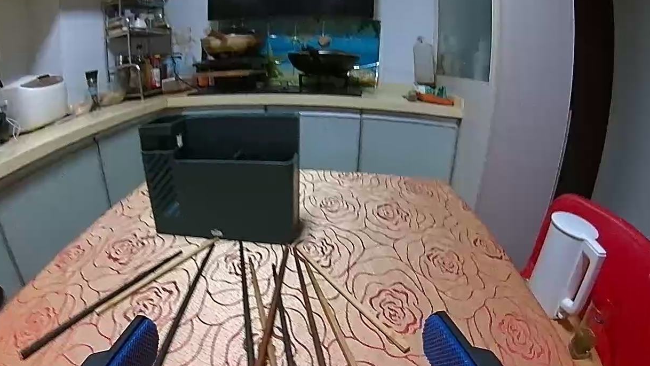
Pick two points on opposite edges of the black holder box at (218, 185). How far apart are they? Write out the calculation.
Actual size ≈ 16.3 cm
Opposite edges: (218, 116), (219, 236)
Size in the image = √((219 − 218)² + (236 − 116)²) = 120 px
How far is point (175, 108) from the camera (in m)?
1.269
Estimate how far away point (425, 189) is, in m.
0.618
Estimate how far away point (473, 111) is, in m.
0.963
